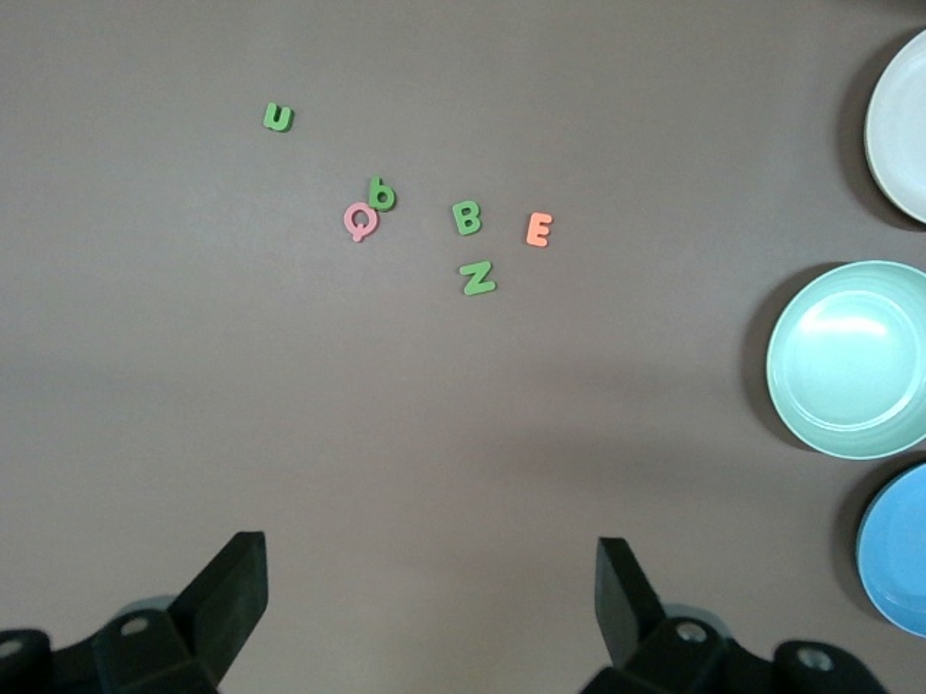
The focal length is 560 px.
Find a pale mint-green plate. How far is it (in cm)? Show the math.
Pixel: (847, 346)
Opposite edges: (846, 265), (846, 457)
Apparent span = 457 - 265 = 192 px
Physical span ≈ 19.1 cm
Depth = focal length · physical span / apparent span = 560 · 19.1 / 192 = 55.7 cm
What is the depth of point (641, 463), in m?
0.59
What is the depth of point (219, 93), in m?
0.56
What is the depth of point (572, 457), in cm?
58.7
